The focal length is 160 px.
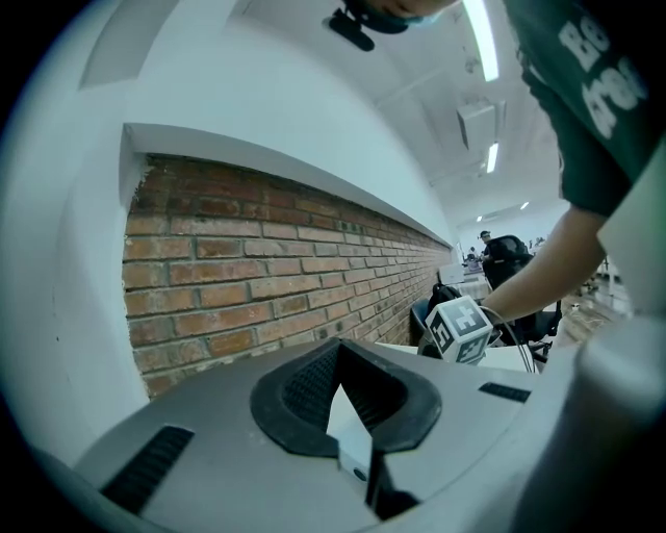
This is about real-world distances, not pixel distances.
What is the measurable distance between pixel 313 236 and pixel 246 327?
375mm

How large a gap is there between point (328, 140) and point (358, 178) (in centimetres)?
19.6

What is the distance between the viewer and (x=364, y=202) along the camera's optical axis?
0.746 m

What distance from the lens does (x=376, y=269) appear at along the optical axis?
834mm

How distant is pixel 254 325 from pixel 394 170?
129.0 cm

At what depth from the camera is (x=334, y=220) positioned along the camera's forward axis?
68.0 cm

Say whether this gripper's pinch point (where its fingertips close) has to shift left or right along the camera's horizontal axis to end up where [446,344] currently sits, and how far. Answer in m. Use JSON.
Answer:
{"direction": "right", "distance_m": 0.152}

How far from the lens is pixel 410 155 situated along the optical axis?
2020 mm

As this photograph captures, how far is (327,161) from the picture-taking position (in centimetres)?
48.3

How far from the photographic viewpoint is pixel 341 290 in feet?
2.032

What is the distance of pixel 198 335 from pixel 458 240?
5265 mm

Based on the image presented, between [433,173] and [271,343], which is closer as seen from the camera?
[271,343]

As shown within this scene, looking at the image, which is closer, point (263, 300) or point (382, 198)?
point (263, 300)

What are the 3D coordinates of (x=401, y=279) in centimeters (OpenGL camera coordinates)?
(45.3, -10.2, -104.2)

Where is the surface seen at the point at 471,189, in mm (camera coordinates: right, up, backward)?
(3511, 1933, -3086)

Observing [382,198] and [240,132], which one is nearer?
[240,132]

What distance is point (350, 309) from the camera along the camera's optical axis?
0.630 metres

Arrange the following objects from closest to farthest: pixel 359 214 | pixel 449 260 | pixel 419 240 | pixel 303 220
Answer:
pixel 303 220, pixel 359 214, pixel 419 240, pixel 449 260

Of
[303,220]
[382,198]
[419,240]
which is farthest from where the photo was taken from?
[419,240]

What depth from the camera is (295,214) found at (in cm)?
53.6

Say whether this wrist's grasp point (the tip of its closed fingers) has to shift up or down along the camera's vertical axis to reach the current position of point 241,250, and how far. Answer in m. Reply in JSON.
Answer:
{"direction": "up", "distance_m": 0.093}

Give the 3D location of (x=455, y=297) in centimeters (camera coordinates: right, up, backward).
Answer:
(78.7, -21.3, -88.3)

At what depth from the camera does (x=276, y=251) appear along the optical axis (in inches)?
18.14

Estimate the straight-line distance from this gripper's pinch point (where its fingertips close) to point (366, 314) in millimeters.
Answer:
629

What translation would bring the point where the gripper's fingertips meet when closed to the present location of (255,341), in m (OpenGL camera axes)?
(-0.216, -0.147, -0.251)

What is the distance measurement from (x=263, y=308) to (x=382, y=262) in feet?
2.290

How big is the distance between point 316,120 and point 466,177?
4278mm
